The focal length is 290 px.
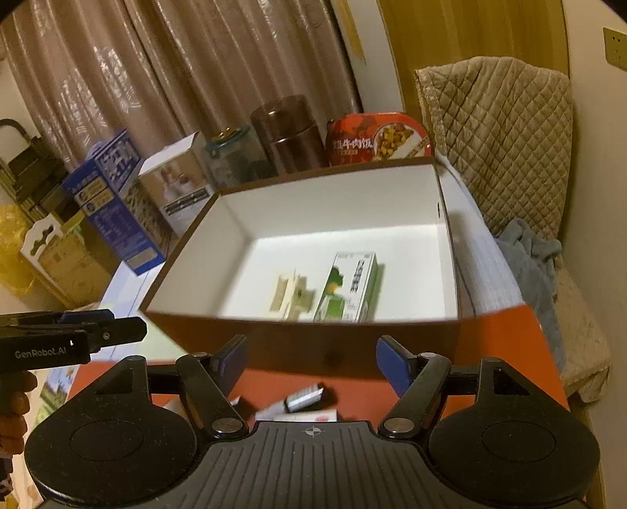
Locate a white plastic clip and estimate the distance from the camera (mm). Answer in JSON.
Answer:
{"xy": [292, 294], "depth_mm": 376}

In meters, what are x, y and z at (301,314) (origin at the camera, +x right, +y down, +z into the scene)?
(-0.014, 0.055, 0.373)

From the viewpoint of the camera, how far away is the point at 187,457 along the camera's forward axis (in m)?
0.045

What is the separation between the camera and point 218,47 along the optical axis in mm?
1036

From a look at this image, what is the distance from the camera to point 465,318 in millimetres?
302

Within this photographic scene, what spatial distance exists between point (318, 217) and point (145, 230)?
35.7 centimetres

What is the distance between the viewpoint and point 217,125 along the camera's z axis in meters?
1.278

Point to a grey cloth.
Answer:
(533, 258)

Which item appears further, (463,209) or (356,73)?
(356,73)

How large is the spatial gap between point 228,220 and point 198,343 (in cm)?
23.3

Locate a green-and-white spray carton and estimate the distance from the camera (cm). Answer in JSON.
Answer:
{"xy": [348, 288], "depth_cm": 34.6}

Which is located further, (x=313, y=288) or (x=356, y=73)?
(x=356, y=73)

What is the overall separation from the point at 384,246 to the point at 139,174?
489 mm

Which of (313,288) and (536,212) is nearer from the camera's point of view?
(313,288)

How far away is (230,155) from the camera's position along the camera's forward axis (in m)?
0.515

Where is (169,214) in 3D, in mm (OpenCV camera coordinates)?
(-312, -122, 575)

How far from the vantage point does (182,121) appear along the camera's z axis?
120.2cm

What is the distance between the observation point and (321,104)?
4.161ft

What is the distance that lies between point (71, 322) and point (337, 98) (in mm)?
1435

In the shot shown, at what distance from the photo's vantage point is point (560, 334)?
17.53 inches
